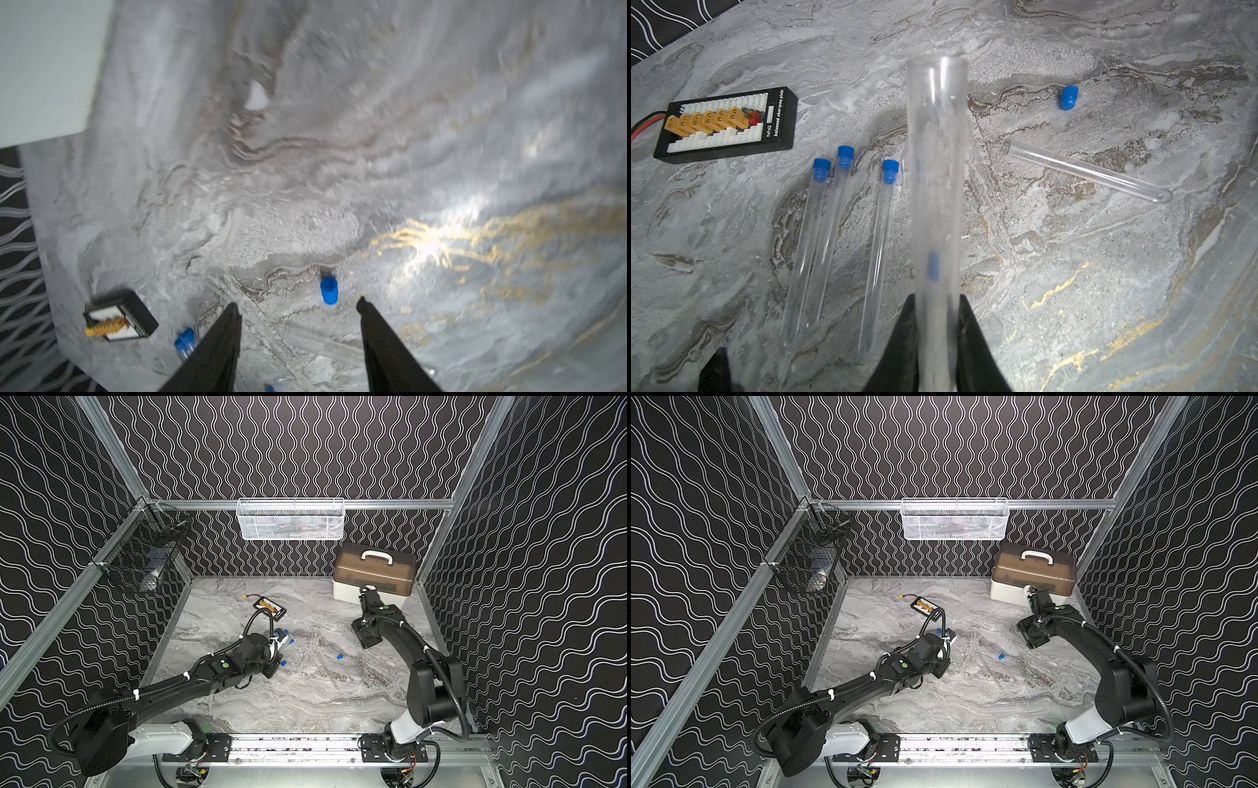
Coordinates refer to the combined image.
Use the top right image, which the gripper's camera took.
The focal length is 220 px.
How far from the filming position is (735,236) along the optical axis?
22.2 cm

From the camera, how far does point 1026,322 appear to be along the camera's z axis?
18.4 cm

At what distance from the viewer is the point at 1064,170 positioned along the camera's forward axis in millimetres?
221

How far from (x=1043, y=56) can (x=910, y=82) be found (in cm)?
16.4

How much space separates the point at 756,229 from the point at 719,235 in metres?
0.038

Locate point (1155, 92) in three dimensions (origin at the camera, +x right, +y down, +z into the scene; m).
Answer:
(0.237, -0.095, 0.241)

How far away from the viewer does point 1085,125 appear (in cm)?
23.5

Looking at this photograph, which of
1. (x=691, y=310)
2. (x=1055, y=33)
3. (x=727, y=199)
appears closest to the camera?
(x=691, y=310)

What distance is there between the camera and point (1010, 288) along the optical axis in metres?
0.192

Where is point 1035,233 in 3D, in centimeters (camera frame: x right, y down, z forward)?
(8.9, 4.2, 20.5)

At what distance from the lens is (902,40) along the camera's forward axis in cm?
29.0

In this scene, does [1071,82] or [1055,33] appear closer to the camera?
[1071,82]

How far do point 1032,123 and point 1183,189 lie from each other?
0.151 m

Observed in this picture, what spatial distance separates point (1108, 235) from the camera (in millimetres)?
200

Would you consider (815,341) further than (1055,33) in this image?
No

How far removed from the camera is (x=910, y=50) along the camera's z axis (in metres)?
0.284

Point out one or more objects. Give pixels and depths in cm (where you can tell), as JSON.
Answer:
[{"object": "loose stopper", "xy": [1069, 96], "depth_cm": 23.9}, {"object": "clear test tube", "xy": [936, 177]}]

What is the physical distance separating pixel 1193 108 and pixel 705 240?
0.522m
